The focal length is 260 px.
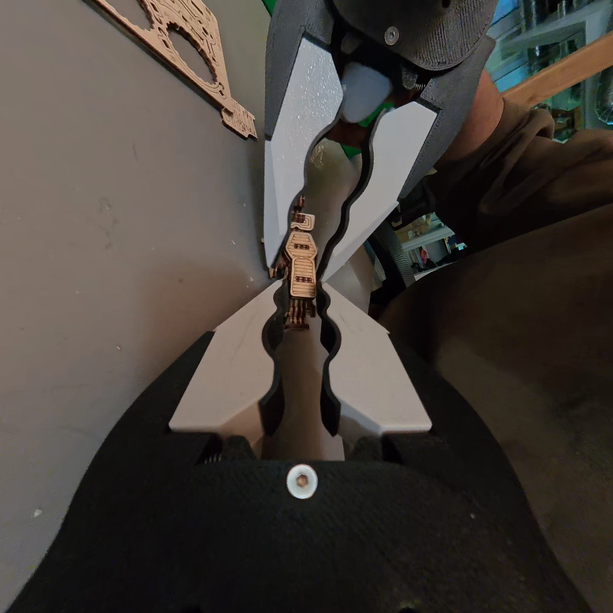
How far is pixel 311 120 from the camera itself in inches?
4.71

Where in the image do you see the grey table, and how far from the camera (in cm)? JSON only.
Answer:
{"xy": [99, 265], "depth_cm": 9.5}

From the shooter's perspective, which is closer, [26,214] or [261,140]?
[26,214]

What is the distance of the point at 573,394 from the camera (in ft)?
0.56

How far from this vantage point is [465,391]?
0.21 m

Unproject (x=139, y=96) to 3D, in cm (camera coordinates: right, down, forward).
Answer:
(-8.2, -10.3, 12.7)

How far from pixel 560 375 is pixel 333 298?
18.5cm

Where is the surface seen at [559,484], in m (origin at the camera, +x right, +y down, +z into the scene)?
(0.147, 0.104, 0.149)

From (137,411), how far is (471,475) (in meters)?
0.08

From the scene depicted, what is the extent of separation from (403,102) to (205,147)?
0.11m

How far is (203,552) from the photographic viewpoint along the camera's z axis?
41 millimetres

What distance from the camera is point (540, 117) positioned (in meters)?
0.26

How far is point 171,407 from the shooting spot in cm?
6.8

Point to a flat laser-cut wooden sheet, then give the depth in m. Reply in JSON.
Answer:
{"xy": [185, 56], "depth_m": 0.161}

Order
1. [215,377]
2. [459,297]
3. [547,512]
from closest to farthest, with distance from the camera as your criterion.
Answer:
[215,377], [547,512], [459,297]

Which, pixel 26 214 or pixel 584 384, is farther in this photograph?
pixel 584 384

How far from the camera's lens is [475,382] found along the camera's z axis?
0.21 m

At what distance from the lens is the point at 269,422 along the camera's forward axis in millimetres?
73

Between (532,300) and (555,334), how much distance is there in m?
0.03
